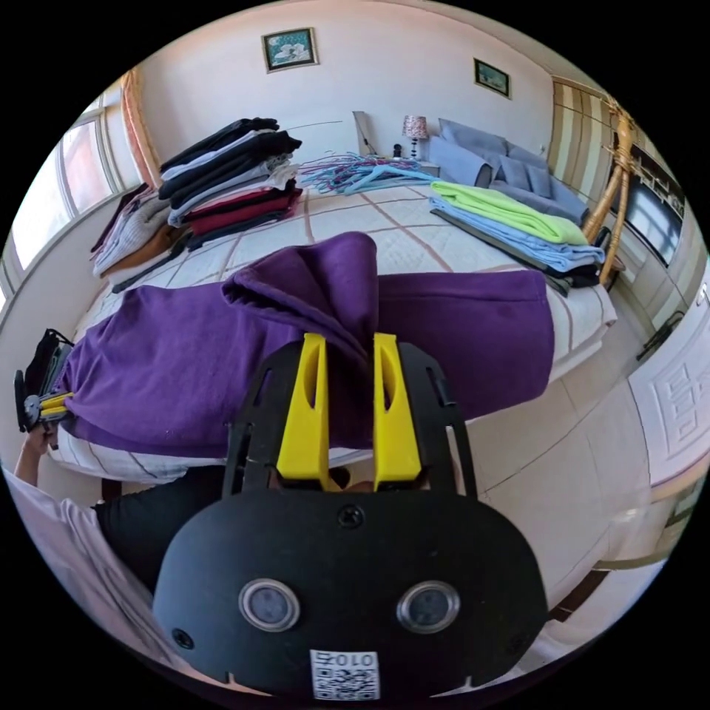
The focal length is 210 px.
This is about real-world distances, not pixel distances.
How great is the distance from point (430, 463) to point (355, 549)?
0.036m

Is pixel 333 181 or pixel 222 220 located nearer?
pixel 222 220

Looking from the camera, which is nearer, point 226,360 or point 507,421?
point 226,360

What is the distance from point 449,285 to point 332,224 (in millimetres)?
308

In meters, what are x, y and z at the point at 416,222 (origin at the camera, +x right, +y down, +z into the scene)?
(0.129, -0.300, 0.375)

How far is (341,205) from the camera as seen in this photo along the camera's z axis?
0.474 m

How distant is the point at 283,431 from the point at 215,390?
164 millimetres

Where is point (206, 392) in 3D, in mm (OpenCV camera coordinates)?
(-155, 29, 183)

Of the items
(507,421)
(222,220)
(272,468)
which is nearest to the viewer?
(272,468)

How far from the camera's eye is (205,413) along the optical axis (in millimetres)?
176

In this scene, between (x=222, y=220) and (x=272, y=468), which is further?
(x=222, y=220)

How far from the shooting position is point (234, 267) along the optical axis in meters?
0.331

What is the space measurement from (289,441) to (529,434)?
0.980 m

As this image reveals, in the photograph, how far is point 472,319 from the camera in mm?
211

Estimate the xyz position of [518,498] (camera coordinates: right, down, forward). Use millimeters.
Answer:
(608, 502, 542)

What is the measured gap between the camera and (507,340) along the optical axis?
0.200 metres

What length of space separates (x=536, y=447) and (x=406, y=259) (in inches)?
35.28

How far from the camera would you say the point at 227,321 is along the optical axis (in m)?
0.222

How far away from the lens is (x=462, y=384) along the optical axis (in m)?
0.187

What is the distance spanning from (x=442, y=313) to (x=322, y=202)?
0.560 m

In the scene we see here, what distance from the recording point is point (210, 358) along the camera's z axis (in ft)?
0.661

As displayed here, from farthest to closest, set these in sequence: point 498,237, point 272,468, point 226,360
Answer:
point 498,237 → point 226,360 → point 272,468

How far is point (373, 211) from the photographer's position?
1.399 ft
